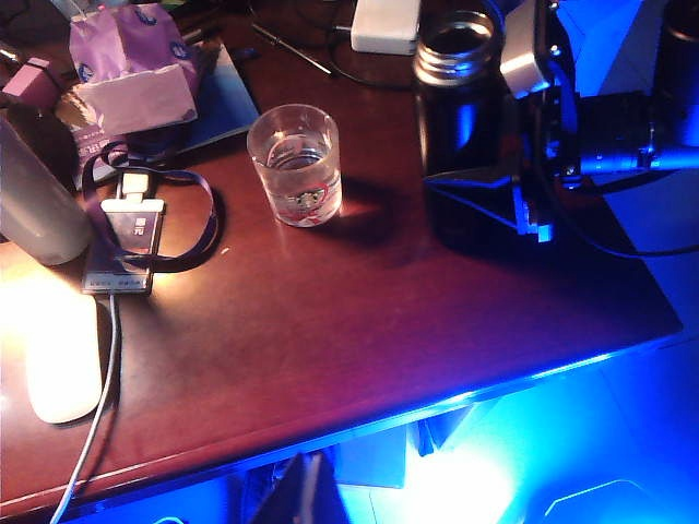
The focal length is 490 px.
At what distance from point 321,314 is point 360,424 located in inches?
4.00

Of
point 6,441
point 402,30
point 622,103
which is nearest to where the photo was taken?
point 622,103

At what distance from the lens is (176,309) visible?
0.458 metres

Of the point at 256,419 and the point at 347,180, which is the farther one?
the point at 347,180

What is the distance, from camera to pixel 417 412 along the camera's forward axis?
1.371 ft

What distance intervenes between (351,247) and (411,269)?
6.3cm

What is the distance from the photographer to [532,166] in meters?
0.352

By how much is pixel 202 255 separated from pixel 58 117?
0.864 ft

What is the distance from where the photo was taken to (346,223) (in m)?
0.496

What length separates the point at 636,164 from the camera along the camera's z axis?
34.7 cm

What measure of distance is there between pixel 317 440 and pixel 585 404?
109.0 centimetres

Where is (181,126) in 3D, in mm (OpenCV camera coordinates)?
(-194, -151, 545)

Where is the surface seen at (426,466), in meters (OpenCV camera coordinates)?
(0.166, 0.499, 1.220)

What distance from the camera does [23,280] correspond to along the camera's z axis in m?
0.480

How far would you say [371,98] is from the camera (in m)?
0.572

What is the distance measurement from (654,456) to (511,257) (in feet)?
3.485

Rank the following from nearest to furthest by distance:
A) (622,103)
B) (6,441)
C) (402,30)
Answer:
(622,103), (6,441), (402,30)

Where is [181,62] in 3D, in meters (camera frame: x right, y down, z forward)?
(-0.186, -0.211, 0.524)

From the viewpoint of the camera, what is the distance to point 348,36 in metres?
0.619

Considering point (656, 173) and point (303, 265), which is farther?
point (303, 265)

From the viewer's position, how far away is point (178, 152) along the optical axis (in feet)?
1.779

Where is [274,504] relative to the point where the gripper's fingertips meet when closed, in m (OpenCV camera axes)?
(-0.004, 0.000, -0.017)

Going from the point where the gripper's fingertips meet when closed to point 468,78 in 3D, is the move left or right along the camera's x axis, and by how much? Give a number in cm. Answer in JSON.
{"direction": "right", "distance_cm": 8.1}

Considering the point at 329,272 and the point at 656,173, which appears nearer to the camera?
the point at 656,173

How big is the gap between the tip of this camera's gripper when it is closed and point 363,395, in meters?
0.330

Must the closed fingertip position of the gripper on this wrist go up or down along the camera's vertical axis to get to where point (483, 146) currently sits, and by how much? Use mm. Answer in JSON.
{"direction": "up", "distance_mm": 126}

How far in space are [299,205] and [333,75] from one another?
216mm
